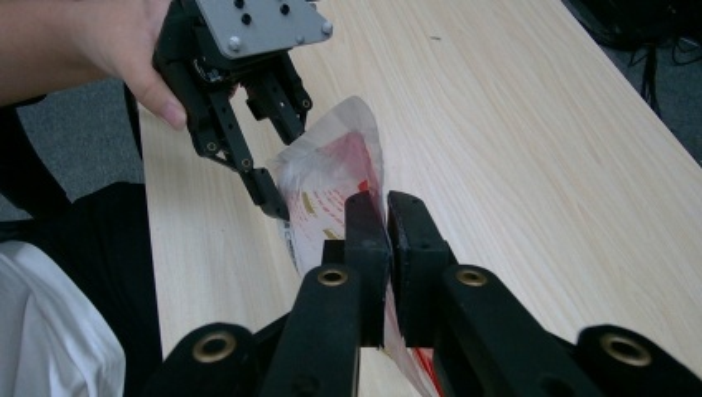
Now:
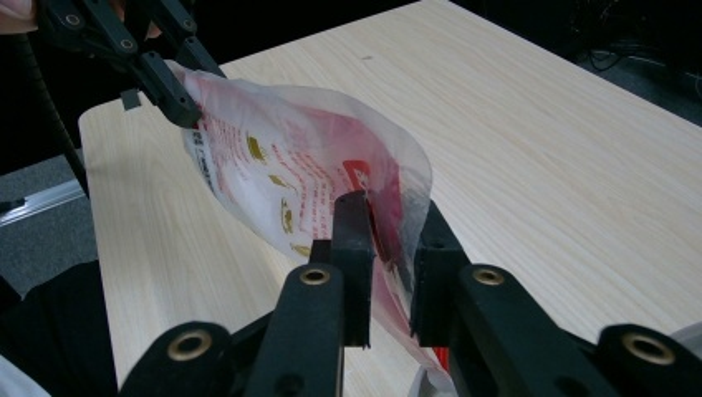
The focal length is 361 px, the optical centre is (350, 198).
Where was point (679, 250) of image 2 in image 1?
[661, 336]
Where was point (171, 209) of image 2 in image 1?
[216, 172]
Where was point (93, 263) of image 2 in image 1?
[134, 187]
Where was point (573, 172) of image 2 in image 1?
[597, 232]
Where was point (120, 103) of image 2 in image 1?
hidden
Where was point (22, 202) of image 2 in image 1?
hidden
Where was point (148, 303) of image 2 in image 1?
[188, 264]
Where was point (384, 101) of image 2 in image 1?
[440, 100]
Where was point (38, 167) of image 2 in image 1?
hidden
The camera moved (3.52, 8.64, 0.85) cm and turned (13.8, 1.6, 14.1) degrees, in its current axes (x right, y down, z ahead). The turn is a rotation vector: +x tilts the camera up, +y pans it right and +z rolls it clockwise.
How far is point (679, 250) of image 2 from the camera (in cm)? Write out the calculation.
Match in image 1: (661, 336)
Lens distortion: small
Without the rotation = (661, 336) rotated by (-13.8, -1.6, -14.1) degrees = (711, 351)
Parallax in y = 351 - 250 = 101 px
Pixels from centre = 351 - 198 = 153 px
Depth = (focal length · move down - pixels from centre · move ahead) / parallax = (361 · 8.64 - 153 · 0.85) / 101 = (3119.04 - 130.05) / 101 = 2988.99 / 101 = 29.6 cm
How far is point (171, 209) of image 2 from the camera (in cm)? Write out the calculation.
Match in image 1: (216, 172)
Lens distortion: small
Without the rotation = (216, 172) rotated by (-13.8, -1.6, -14.1) degrees = (210, 295)
Parallax in y = 295 - 209 = 86 px
Pixels from centre = 295 - 198 = 97 px
Depth = (focal length · move down - pixels from centre · move ahead) / parallax = (361 · 8.64 - 97 · 0.85) / 86 = (3119.04 - 82.45) / 86 = 3036.59 / 86 = 35.3 cm
